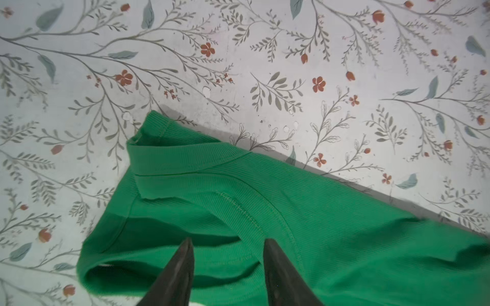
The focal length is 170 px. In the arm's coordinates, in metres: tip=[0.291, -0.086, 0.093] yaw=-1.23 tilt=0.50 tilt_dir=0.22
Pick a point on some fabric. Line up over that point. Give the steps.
Fabric: pixel (205, 190)
Where the gripper would land: (224, 212)
Offset right in the picture ≈ -0.017 m
Offset up in the picture ≈ 0.020 m
Picture right, in the arm's axes = (cos(yaw), sin(yaw)) = (cos(-1.23), sin(-1.23)) = (0.334, -0.942)
Picture up, in the arm's axes = (-sin(yaw), cos(yaw)) = (0.942, 0.334)
Move = offset right × picture right + offset up × picture up = -0.017 × (0.334, -0.942) + 0.020 × (0.942, 0.334) = (0.013, 0.023) m
Goal = tip + move = (0.291, -0.086) + (0.013, 0.023) = (0.304, -0.063) m
Length of the move = √(0.013² + 0.023²) = 0.026 m
Lined up already (within 0.02 m)? 0.026 ≥ 0.02, so no
